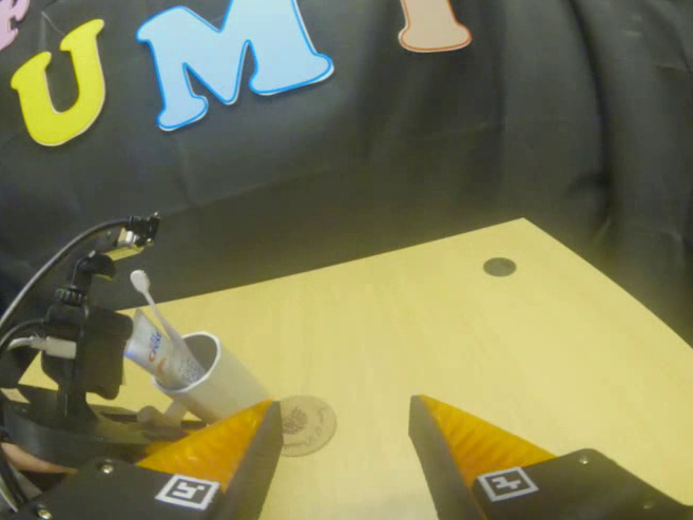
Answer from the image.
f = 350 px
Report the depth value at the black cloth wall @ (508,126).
About 59.0 cm
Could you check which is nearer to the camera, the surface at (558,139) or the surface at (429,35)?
The surface at (429,35)
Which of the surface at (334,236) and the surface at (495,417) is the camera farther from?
The surface at (334,236)
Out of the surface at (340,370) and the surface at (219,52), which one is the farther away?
The surface at (219,52)
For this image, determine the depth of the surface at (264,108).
About 56.5 cm
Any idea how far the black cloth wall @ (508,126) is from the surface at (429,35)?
About 26.3 cm
